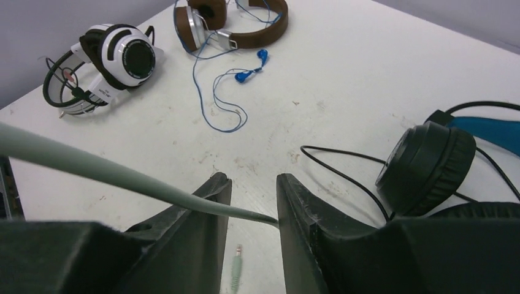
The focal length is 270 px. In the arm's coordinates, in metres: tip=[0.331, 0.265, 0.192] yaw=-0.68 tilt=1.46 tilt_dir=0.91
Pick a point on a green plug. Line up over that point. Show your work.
Green plug: pixel (237, 267)
Spot straight below the gripper: (285, 251)
Error right in the picture ≈ -0.056 m
Error up in the picture ≈ -0.015 m
Picture right, in the arm's axes = (cos(yaw), sin(yaw)) = (cos(-0.68), sin(-0.68)) = (0.778, -0.629)
Picture up, in the arm's axes = (-sin(yaw), cos(yaw)) = (0.629, 0.778)
Move = error right × picture right + error up × picture up = -0.056 × (0.778, -0.629) + (-0.015) × (0.629, 0.778) = (-0.053, 0.024) m
New position = tip + move = (0.331, 0.265) + (-0.053, 0.024) = (0.278, 0.289) m
Length of the move = √((-0.053)² + 0.024²) = 0.058 m
Lined up to begin with (within 0.02 m)? 0.058 ≥ 0.02, so no
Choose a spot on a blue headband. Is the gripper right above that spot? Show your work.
Blue headband: pixel (491, 131)
Spot straight below the gripper: (285, 251)
Error right in the picture ≈ 0.250 m
Error up in the picture ≈ 0.115 m
Picture right, in the arm's axes = (cos(yaw), sin(yaw)) = (cos(-0.68), sin(-0.68)) = (0.778, -0.629)
Picture up, in the arm's axes = (-sin(yaw), cos(yaw)) = (0.629, 0.778)
Move = error right × picture right + error up × picture up = 0.250 × (0.778, -0.629) + 0.115 × (0.629, 0.778) = (0.267, -0.068) m
New position = tip + move = (0.331, 0.265) + (0.267, -0.068) = (0.598, 0.197) m
Length of the move = √(0.267² + (-0.068)²) = 0.276 m
Lined up (within 0.02 m)? 0.276 ≥ 0.02, so no
